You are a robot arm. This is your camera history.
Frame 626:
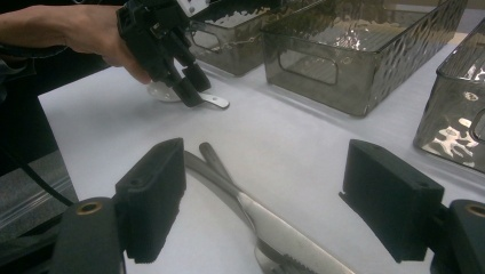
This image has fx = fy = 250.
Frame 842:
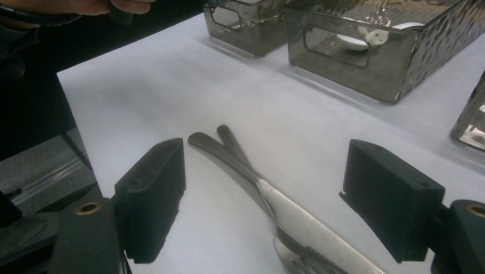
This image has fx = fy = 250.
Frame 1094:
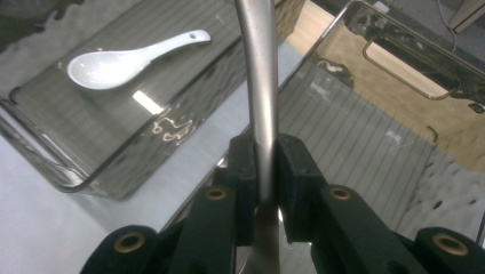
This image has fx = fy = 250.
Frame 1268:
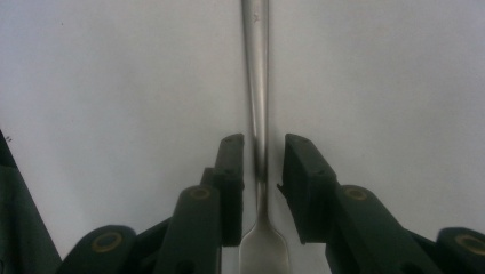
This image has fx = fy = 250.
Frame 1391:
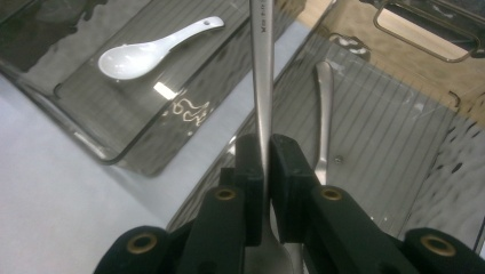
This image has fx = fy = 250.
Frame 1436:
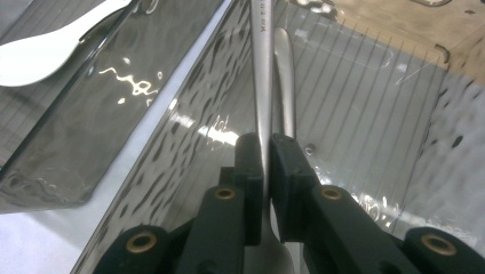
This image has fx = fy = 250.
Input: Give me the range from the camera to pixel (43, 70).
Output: ~18.7 cm.
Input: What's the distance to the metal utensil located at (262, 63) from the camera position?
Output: ~9.3 cm.
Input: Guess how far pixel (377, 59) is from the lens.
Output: ~20.1 cm.
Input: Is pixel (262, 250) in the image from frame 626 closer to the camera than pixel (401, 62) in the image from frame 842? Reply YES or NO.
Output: YES.
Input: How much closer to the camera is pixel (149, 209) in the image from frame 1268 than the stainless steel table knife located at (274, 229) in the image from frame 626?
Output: 7.3 cm.
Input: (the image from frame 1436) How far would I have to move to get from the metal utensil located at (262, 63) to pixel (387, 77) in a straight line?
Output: ~15.1 cm.
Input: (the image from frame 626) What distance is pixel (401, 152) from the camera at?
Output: ~23.2 cm.
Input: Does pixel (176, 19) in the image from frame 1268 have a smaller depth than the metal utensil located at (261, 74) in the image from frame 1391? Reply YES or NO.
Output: NO.
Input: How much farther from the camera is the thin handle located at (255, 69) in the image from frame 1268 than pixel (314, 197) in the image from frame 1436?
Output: 5.2 cm.
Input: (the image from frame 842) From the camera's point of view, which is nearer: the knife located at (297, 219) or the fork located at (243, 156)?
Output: The knife.
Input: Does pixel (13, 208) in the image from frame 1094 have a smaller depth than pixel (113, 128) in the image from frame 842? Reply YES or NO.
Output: YES.
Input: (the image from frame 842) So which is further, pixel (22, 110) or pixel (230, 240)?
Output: Pixel (22, 110).
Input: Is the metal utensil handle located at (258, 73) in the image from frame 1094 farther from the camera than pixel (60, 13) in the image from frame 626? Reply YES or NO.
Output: NO.
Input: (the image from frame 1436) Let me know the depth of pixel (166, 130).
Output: ~12.1 cm.
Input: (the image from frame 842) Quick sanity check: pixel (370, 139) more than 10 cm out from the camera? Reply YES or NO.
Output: YES.
